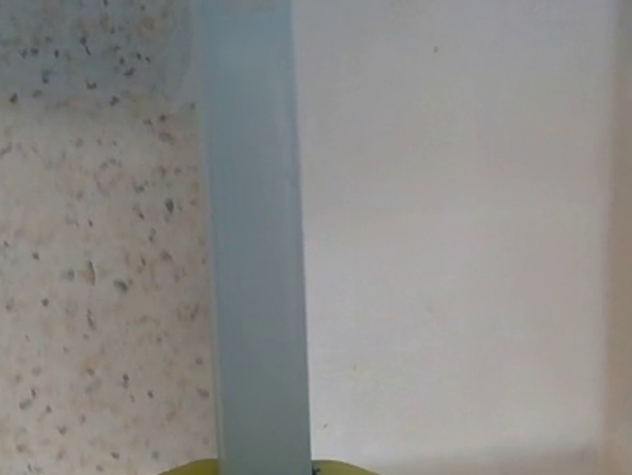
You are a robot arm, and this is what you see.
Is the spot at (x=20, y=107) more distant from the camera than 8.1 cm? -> Yes
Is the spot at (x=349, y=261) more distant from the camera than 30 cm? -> No
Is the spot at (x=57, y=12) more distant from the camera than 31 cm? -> No
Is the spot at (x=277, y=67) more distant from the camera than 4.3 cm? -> Yes
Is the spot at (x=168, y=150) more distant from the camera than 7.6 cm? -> Yes
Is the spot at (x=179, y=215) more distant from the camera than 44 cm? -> No
